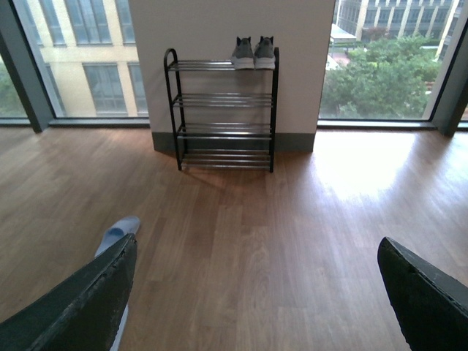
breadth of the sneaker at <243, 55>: 0.08 m.
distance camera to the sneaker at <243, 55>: 1.21 m.
